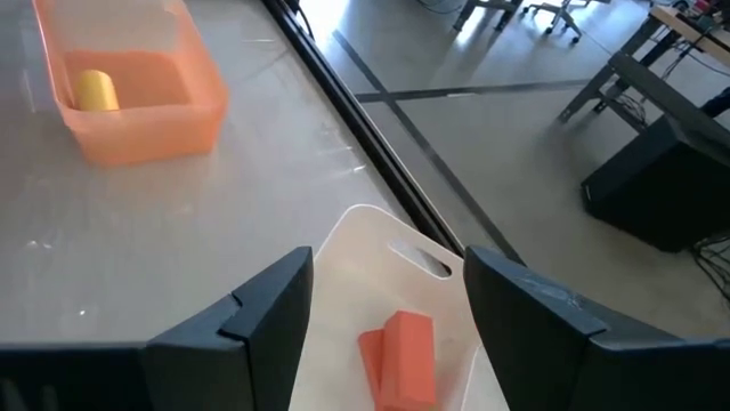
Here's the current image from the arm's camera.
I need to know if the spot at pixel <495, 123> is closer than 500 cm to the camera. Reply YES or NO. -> YES
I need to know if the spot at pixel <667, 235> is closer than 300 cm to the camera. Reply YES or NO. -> YES
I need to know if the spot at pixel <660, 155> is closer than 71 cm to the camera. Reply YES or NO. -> NO
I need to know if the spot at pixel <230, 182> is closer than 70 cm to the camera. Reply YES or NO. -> YES
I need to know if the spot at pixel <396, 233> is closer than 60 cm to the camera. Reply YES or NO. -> YES
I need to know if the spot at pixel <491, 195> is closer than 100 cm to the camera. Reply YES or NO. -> NO
